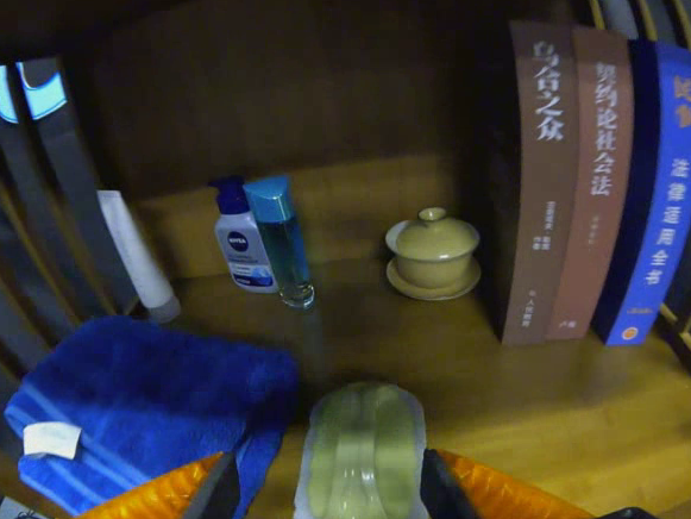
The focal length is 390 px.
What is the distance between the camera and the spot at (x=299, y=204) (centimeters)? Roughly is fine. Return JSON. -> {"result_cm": 39}
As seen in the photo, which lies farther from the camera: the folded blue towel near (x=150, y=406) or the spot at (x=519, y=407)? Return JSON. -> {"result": "spot at (x=519, y=407)"}
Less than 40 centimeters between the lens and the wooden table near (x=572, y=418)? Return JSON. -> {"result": true}
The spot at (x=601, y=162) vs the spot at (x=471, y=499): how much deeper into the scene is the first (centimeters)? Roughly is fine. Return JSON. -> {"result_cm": 10}
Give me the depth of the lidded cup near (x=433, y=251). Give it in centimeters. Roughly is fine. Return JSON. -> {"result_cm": 31}
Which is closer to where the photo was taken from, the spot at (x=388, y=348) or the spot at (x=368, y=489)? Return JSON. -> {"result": "spot at (x=368, y=489)"}
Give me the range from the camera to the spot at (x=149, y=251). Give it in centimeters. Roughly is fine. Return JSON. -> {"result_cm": 34}
